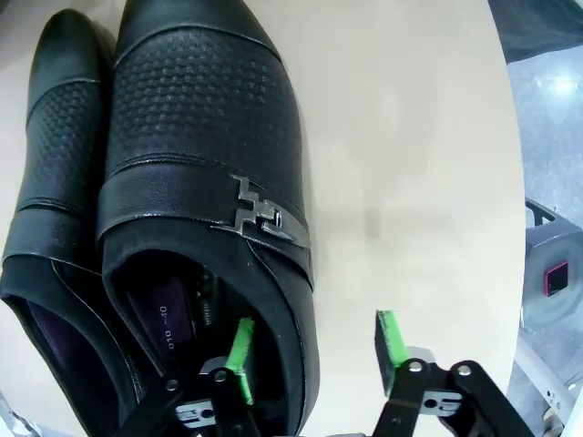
Which is farther from the spot the photo was taken from, the surface at (x=70, y=55) or the surface at (x=395, y=372)?
A: the surface at (x=395, y=372) B: the surface at (x=70, y=55)
B: the surface at (x=70, y=55)
Which is farther from the spot the photo was taken from, the surface at (x=483, y=102) or the surface at (x=240, y=70)?
A: the surface at (x=240, y=70) B: the surface at (x=483, y=102)
B: the surface at (x=483, y=102)
Which is farther from the spot the photo was taken from, the surface at (x=92, y=38) or the surface at (x=489, y=256)?
A: the surface at (x=489, y=256) B: the surface at (x=92, y=38)
A: the surface at (x=489, y=256)
Give me the depth of the surface at (x=284, y=288).
A: 7.0 cm B: 11.8 cm
B: 11.8 cm
